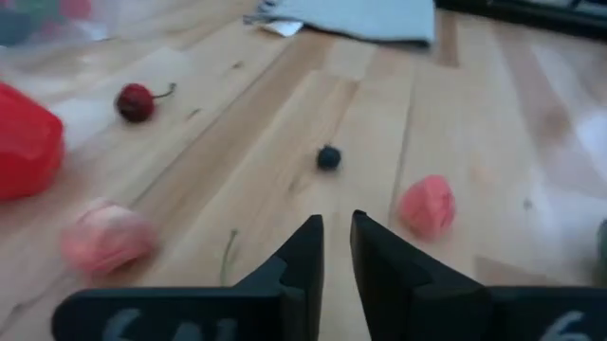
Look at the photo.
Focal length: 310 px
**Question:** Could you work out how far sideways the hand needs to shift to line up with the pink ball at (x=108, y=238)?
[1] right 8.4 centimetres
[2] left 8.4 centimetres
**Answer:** 2

